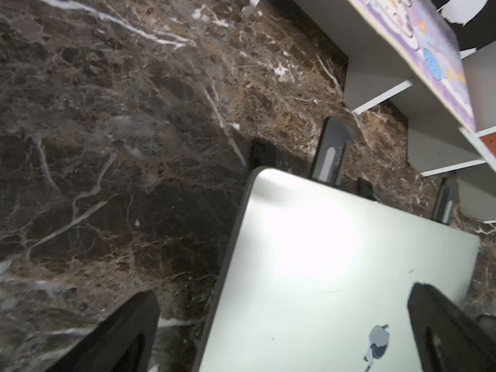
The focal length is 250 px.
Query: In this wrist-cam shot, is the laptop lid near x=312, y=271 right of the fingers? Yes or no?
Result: Yes.
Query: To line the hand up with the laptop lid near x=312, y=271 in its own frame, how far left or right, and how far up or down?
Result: Right 23 mm and down 46 mm.
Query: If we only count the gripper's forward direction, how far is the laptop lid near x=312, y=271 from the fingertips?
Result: 52 mm.
